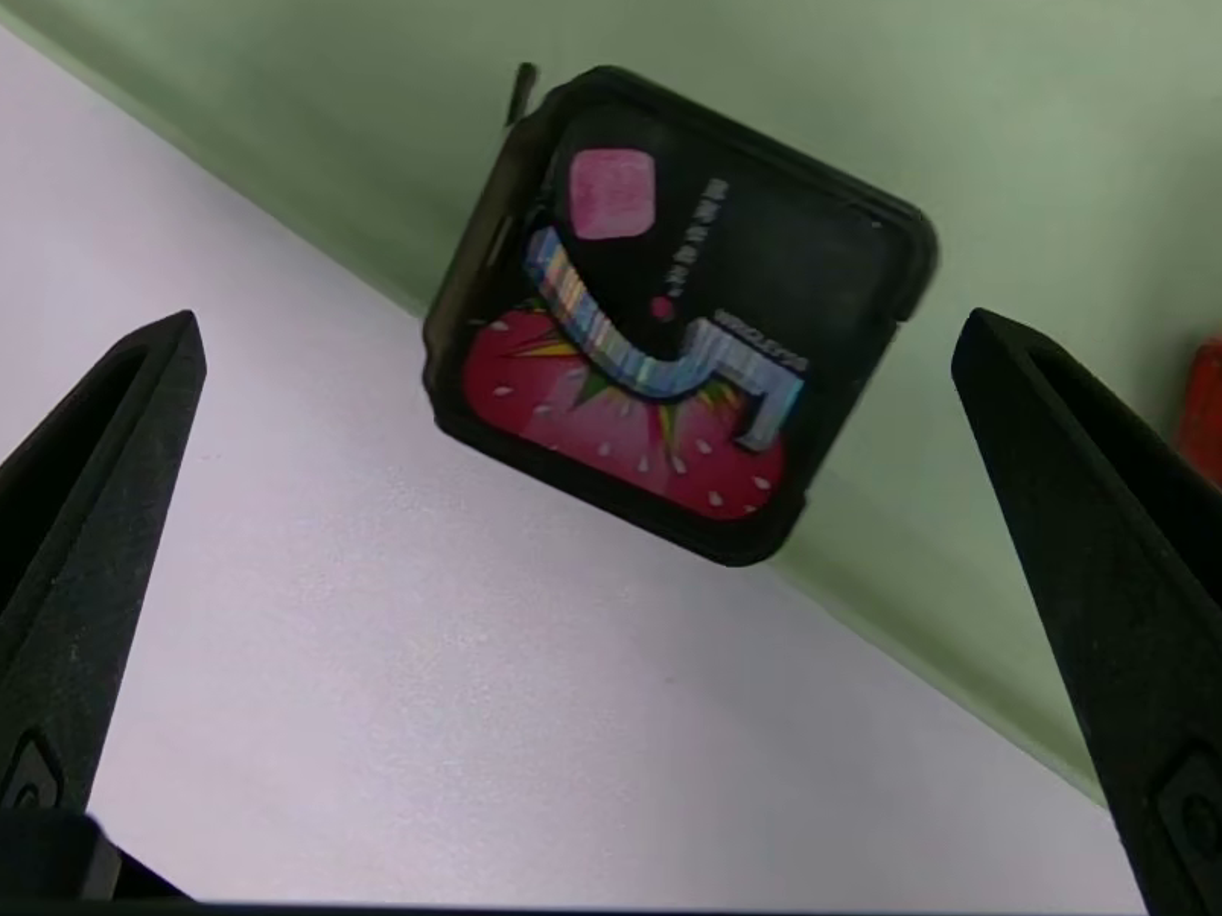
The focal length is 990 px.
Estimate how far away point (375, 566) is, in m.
0.197
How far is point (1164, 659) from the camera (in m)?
0.079
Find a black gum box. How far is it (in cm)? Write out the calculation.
Location: (688, 277)
Opposite edges: (469, 222), (854, 402)
Span in the image = √((854 − 469)² + (402 − 222)²) = 425 px
True span ≈ 4.3 cm
Distance from the camera = focal length × true span / span in the image = 990 × 4.3 / 425 = 10.0 cm
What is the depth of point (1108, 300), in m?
0.169
